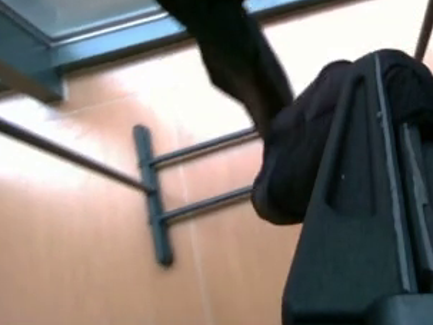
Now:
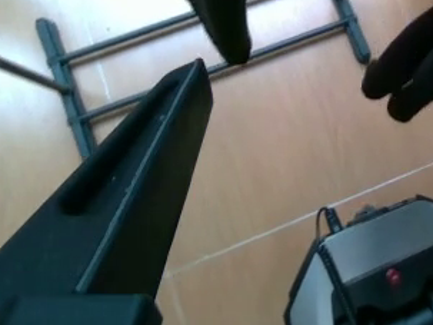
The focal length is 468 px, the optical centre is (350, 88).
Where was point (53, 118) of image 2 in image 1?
[136, 216]
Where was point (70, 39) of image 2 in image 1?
[160, 144]
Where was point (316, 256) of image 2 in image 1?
out of view
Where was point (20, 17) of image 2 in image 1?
[122, 123]
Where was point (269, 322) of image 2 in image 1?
out of view
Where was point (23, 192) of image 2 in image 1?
[101, 284]
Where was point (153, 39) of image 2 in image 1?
[231, 146]
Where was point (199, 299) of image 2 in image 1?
out of view
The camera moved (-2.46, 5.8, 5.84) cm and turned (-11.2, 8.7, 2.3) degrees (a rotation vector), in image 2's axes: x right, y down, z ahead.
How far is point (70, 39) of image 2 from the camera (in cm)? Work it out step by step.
Match in image 1: (160, 144)
Lens distortion: small
Without the rotation = (160, 144) rotated by (11.2, -8.7, -2.3) degrees = (73, 62)
Parallax in y = 62 - 39 = 23 px
Pixels from centre = 62 - 88 = -26 px
Depth = (focal length * move down - pixels from centre * move ahead) / parallax = (468 * 5.8 - (-26) * 5.84) / 23 = (2714.4 - (-151.84)) / 23 = 2866.24 / 23 = 124.6 cm
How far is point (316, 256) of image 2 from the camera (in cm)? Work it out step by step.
Match in image 1: out of view, so can't triangulate
Estimated depth ≈ 94.4 cm
